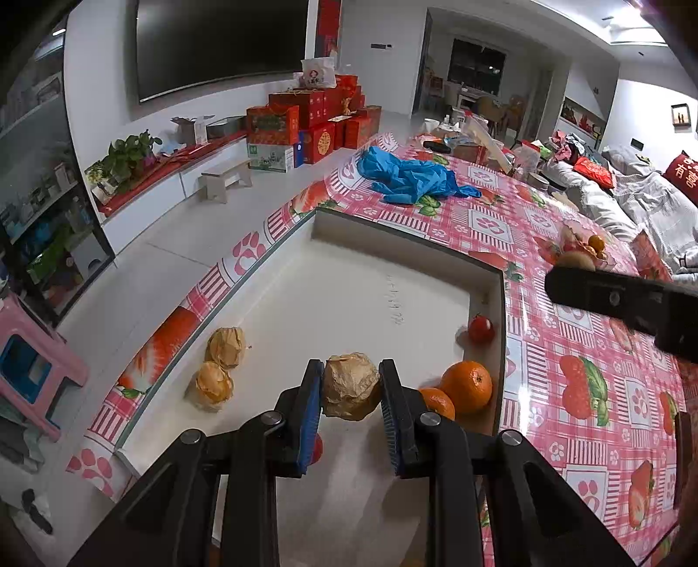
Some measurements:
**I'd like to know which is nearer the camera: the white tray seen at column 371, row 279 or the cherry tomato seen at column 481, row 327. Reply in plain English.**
I'd say the cherry tomato.

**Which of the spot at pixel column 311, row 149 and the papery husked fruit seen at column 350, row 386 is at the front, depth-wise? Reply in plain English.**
The papery husked fruit seen at column 350, row 386 is in front.

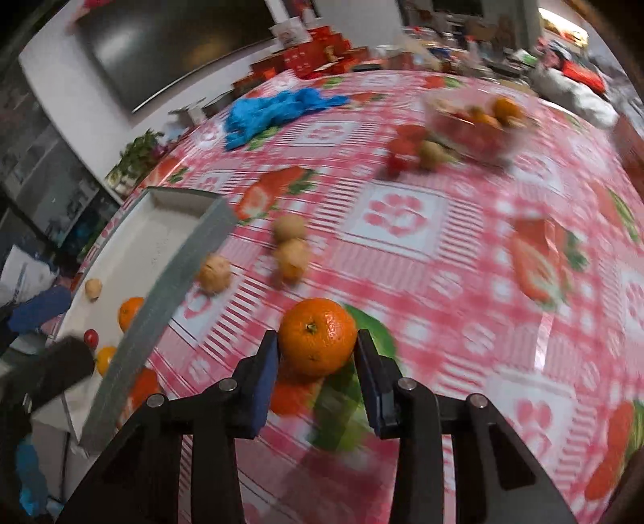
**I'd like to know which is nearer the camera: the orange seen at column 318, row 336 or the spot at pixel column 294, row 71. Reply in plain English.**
I'd say the orange seen at column 318, row 336.

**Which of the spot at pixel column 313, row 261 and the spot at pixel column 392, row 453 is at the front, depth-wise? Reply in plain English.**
The spot at pixel column 392, row 453 is in front.

